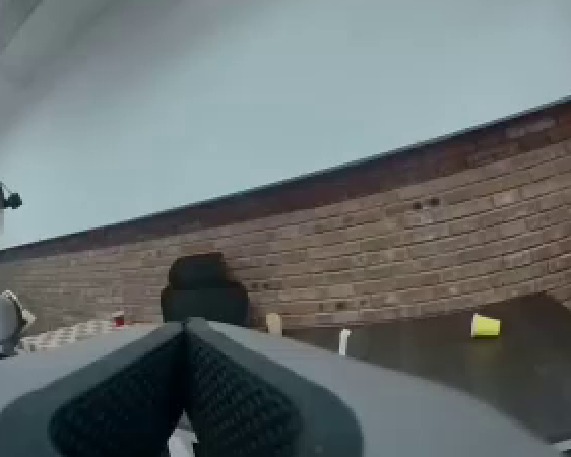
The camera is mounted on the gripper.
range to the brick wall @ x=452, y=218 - 1.18 m
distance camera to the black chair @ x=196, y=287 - 1.44 m
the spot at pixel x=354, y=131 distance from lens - 1.15 m
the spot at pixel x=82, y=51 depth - 1.65 m
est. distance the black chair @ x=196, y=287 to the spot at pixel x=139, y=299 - 0.55 m
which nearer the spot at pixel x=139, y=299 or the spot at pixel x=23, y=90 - the spot at pixel x=139, y=299
